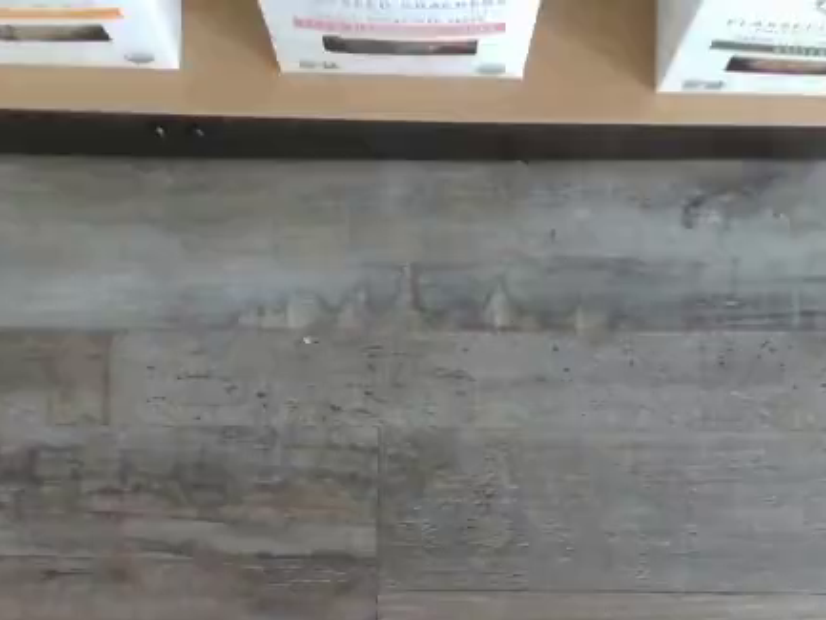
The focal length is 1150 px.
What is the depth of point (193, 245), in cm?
64.4
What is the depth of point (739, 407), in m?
0.629
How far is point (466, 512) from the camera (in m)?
0.630
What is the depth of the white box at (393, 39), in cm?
52.6
